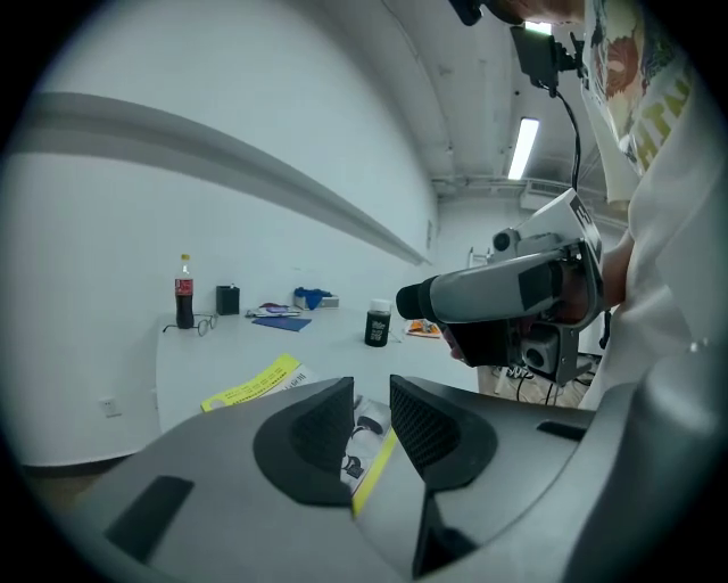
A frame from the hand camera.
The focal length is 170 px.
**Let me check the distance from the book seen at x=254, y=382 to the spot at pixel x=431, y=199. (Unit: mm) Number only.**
3715

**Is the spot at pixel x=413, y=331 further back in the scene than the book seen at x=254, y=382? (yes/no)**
Yes.

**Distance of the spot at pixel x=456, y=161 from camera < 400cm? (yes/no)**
Yes.

